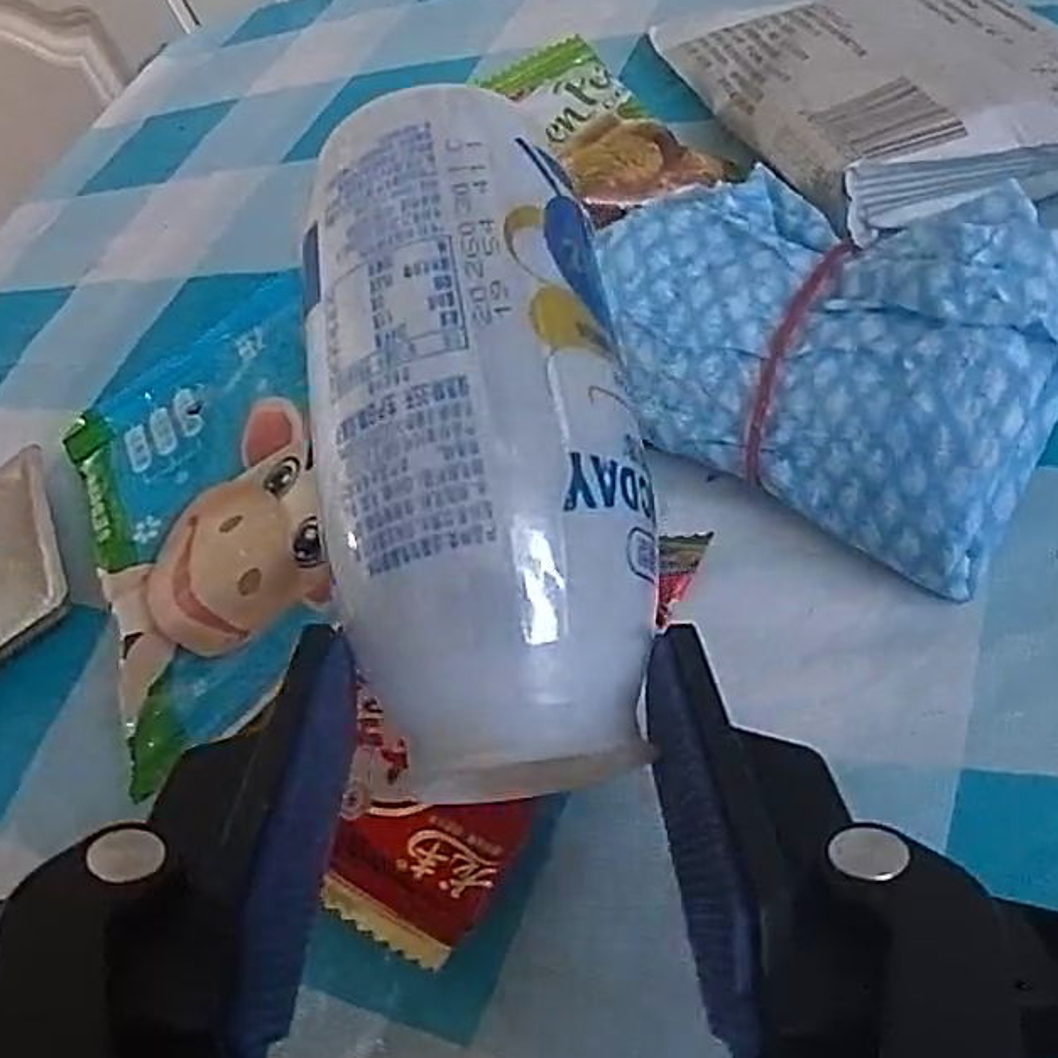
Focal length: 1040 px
in this photo, which way does the blue cartoon wrapper have to slide to end up at the white plastic bottle: right or left?
Answer:
right
Is the 0.095 m finger gap wide enough to fit the white plastic bottle? Write 1 for yes and 0 for no.
Answer:
1
If the robot picked up the white plastic bottle and carried it to the blue cartoon wrapper, would that object end up farther from the camera or closer to it than where it started?
Answer:
farther
